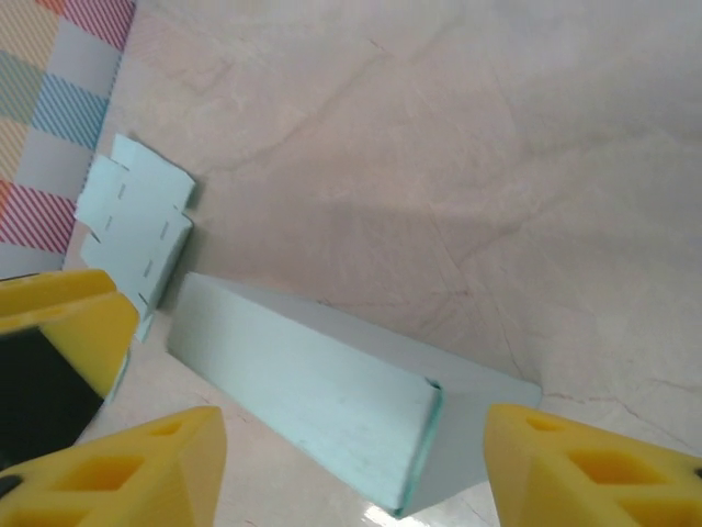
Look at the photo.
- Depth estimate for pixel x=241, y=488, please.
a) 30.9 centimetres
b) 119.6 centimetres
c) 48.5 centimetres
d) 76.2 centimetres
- a
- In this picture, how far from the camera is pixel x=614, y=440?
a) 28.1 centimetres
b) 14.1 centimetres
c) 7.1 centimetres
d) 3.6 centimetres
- c
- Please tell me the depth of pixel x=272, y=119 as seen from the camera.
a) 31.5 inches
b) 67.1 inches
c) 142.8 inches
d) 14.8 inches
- d
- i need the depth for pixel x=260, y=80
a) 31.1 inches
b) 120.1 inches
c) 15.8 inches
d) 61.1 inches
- c
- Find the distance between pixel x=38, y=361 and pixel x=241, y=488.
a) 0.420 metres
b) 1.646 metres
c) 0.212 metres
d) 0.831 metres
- c
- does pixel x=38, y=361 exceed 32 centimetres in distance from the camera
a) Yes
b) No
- b
